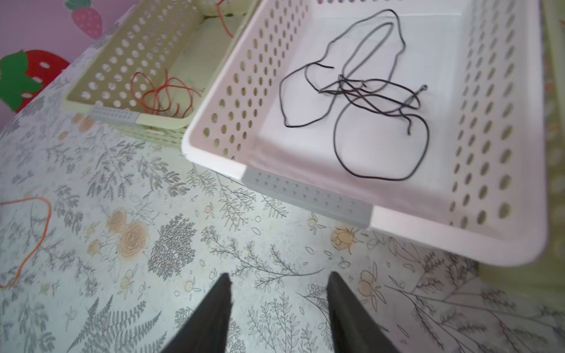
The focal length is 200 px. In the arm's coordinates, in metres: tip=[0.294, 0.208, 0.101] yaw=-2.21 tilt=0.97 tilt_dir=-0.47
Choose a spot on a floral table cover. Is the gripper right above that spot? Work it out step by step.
Floral table cover: at (171, 244)
Where the gripper would land: (300, 283)
Offset right in the image ≈ -0.143 m
Offset up in the image ≈ 0.036 m
Image right, in the arm's axes = (cos(yaw), sin(yaw)) = (cos(-2.21), sin(-2.21)) = (-0.597, -0.803)
Image up, in the arm's axes = (-sin(yaw), cos(yaw)) = (0.803, -0.597)
Move = offset right × image right + offset up × image up = -0.143 × (-0.597, -0.803) + 0.036 × (0.803, -0.597) = (0.114, 0.093) m
Target = tip + move = (0.294, 0.208) + (0.114, 0.093) = (0.408, 0.301) m
Distance to move = √(0.114² + 0.093²) = 0.147 m
Lined up (within 0.02 m)? 0.147 ≥ 0.02, so no
